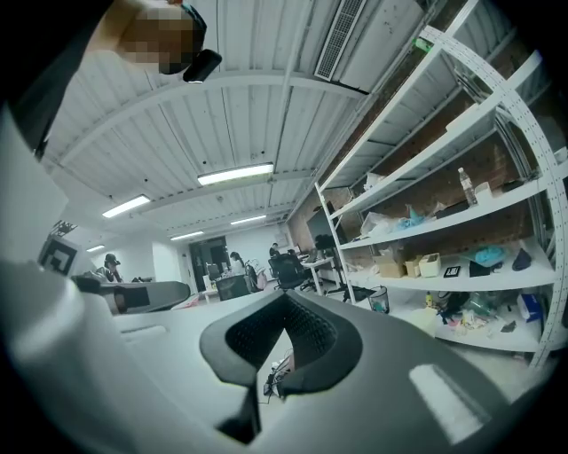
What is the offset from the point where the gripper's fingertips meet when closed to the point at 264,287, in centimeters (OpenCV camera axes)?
(-45.7, 128.7, 253.6)

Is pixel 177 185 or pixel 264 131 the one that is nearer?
pixel 264 131

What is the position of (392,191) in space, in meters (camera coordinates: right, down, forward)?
(1.121, -0.352, 1.159)

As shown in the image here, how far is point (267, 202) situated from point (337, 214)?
2917mm

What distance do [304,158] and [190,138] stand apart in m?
1.976

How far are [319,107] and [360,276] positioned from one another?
2.207 metres

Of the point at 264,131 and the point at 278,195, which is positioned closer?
the point at 264,131

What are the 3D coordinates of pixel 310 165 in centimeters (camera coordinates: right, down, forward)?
(52.7, -129.2, 273.7)

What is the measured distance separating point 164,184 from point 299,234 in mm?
4033

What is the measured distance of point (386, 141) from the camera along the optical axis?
3.117 feet

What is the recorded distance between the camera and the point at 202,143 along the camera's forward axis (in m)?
1.487

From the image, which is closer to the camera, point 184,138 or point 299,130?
point 184,138

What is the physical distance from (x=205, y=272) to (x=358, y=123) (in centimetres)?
613.7

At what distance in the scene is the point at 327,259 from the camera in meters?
2.639

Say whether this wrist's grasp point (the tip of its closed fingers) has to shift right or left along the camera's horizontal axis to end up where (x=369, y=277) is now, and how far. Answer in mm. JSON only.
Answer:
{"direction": "right", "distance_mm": 874}

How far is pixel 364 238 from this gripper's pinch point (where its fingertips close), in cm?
144.5

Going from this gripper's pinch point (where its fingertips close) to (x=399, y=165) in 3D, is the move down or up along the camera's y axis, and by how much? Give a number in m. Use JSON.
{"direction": "up", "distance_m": 0.676}

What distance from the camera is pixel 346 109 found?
1467 mm

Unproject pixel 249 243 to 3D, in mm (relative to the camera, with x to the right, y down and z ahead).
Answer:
(-1383, 723, 4967)

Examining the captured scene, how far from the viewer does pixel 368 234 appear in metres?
1.195

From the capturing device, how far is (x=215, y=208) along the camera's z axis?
3.481 metres

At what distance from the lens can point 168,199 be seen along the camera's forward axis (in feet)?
7.125

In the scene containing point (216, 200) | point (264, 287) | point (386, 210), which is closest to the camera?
point (386, 210)

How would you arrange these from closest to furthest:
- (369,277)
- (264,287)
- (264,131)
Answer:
(369,277)
(264,131)
(264,287)

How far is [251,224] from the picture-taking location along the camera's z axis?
194.60 inches

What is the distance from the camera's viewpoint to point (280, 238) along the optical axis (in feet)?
17.033

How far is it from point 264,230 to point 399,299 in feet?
15.435
